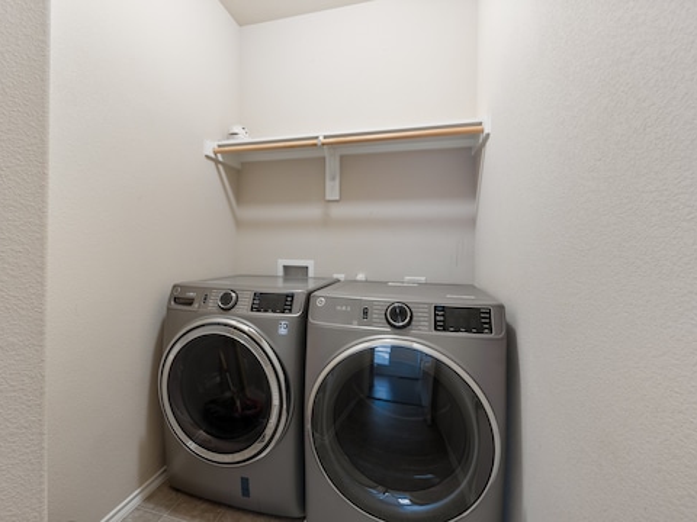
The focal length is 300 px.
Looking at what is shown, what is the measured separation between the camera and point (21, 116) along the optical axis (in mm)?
419

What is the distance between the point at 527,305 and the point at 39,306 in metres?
1.11

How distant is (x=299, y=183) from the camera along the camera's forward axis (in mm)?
1845

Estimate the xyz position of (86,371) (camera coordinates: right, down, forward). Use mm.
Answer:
(-912, 385, 934)

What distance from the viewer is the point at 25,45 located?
423 millimetres

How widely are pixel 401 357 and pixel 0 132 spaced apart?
106 centimetres

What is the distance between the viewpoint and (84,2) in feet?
3.00

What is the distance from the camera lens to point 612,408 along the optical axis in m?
0.52

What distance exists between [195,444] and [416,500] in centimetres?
85

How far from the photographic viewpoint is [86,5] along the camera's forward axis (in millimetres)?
918

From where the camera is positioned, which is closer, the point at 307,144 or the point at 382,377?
the point at 382,377

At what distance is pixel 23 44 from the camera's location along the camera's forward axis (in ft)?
1.38

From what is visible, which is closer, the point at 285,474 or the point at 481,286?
the point at 285,474

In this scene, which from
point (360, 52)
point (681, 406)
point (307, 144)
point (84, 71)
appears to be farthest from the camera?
point (360, 52)

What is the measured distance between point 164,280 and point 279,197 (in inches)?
33.9

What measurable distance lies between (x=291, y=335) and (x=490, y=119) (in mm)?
1215

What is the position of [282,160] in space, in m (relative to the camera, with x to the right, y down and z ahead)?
(-0.44, -0.64, 1.84)

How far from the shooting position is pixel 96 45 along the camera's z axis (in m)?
0.96

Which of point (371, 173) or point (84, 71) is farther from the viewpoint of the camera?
point (371, 173)

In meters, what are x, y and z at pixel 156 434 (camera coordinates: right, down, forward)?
(-0.87, 0.77, 1.23)

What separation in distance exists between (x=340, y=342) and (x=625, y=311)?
0.74 m

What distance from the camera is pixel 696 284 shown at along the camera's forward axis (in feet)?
1.24

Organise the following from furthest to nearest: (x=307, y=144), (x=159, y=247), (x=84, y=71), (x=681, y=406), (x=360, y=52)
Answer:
(x=360, y=52), (x=307, y=144), (x=159, y=247), (x=84, y=71), (x=681, y=406)
